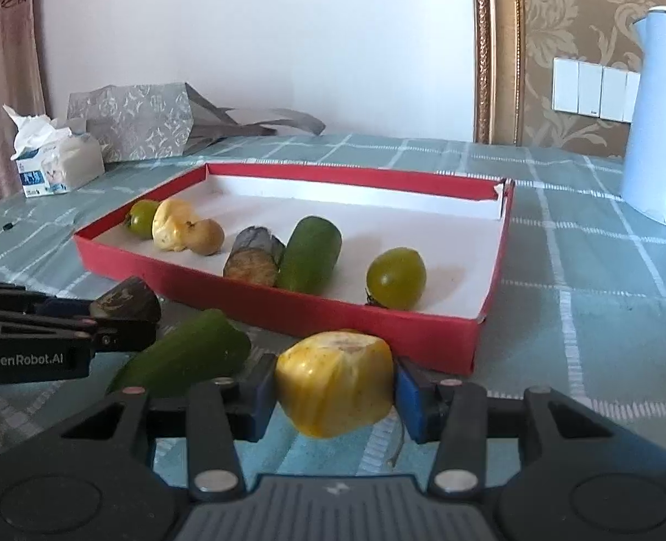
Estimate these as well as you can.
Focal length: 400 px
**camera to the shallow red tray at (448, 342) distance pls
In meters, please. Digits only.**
0.180

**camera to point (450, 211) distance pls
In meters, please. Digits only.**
0.337

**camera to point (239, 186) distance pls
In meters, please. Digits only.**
0.422

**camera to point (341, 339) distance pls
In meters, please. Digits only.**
0.129

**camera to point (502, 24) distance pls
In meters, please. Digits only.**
0.523

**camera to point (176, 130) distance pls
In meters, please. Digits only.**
0.573

